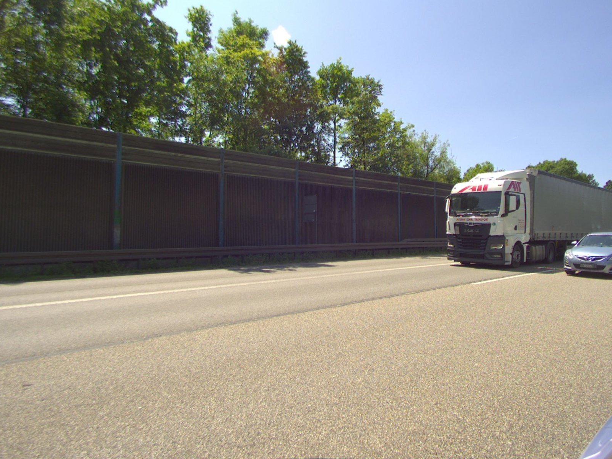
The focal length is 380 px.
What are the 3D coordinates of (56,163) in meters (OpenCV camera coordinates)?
(-8.16, -2.07, 12.79)

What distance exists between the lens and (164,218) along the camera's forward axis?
1484 centimetres

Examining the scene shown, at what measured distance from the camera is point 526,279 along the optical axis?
1118cm

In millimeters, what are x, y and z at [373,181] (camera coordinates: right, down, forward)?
(4012, -2713, 22236)

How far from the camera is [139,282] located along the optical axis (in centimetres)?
1040

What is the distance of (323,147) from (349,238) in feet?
29.3

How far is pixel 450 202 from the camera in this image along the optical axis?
53.3ft

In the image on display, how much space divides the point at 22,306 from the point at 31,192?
6698 millimetres

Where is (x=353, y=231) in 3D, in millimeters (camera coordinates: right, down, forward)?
(2656, 138, 21089)

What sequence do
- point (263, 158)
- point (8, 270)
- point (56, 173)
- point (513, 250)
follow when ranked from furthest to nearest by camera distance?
point (263, 158)
point (513, 250)
point (56, 173)
point (8, 270)

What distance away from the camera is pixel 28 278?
10951mm

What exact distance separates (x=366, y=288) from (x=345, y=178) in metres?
12.2

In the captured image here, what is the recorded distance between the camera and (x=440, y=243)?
78.7ft

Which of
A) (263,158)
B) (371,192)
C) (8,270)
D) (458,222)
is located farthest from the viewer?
(371,192)

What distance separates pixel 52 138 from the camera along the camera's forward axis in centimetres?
1283

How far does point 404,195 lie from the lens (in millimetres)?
23956

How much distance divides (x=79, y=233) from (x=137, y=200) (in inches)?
84.8

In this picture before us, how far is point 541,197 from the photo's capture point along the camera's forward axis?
15.9m

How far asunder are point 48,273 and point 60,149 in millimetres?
3973

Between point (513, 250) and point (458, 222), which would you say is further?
point (458, 222)

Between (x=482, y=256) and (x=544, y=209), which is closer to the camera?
(x=482, y=256)

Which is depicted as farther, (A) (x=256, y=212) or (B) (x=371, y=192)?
(B) (x=371, y=192)

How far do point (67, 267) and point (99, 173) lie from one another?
10.7 ft
